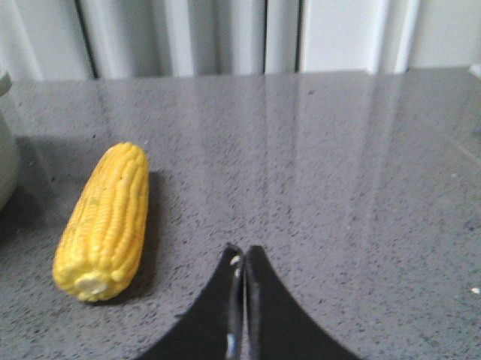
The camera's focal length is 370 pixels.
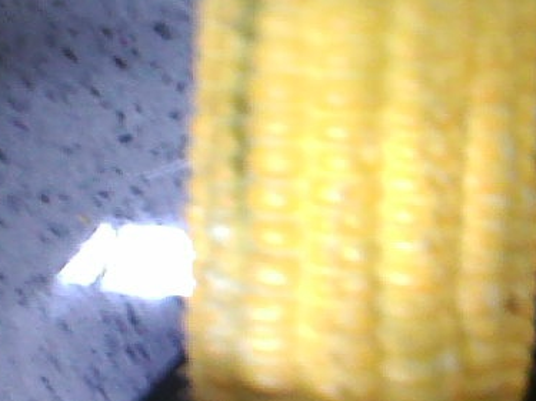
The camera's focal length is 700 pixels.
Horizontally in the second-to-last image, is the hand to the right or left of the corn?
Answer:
right
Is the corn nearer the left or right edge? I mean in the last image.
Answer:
right
